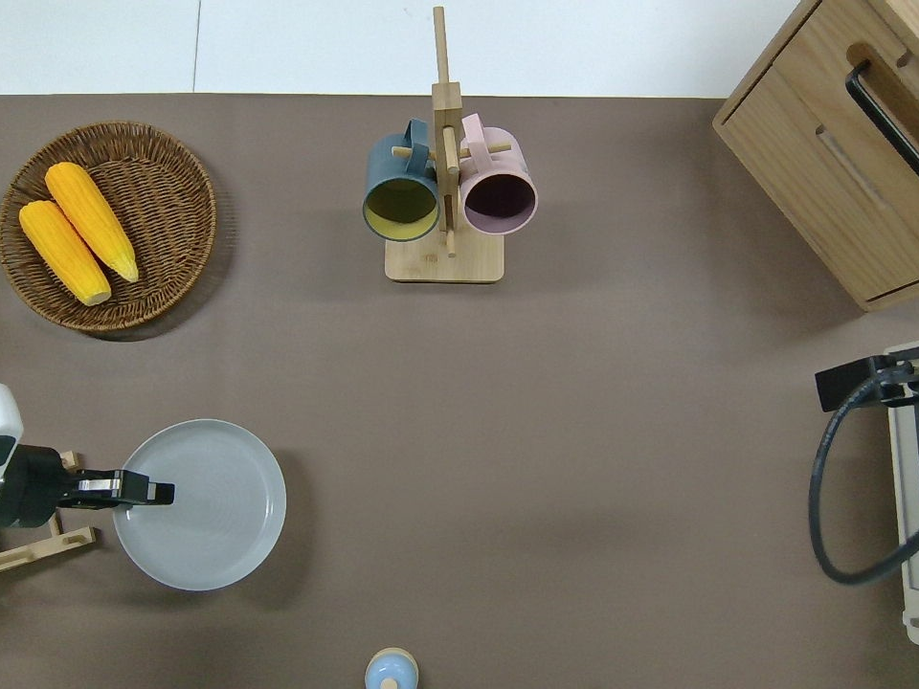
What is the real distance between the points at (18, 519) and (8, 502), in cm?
2.4
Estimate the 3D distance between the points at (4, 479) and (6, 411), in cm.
9.8
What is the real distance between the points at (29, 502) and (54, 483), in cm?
2.4
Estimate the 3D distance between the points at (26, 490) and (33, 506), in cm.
1.7
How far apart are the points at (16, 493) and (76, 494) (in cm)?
5.0
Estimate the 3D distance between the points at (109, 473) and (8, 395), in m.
0.132
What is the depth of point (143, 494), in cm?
68.0
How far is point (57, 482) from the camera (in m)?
0.614
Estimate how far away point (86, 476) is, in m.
0.634
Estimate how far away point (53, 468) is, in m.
0.616
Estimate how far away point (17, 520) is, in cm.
59.8
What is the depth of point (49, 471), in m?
0.611
